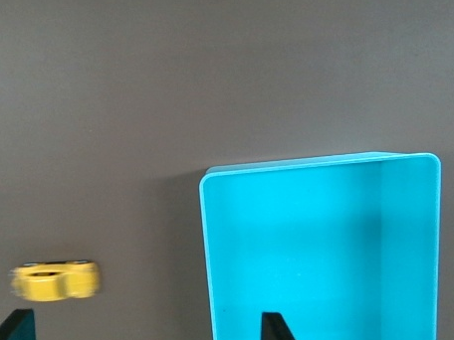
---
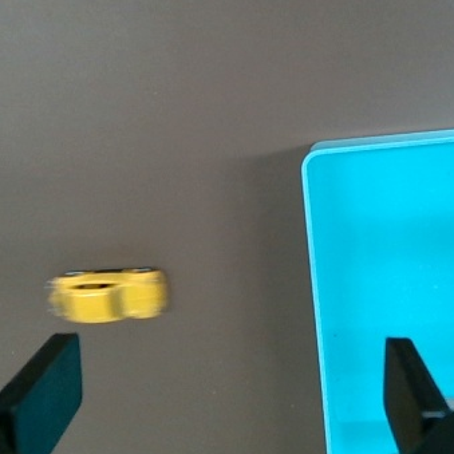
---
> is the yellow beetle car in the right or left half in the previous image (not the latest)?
Left
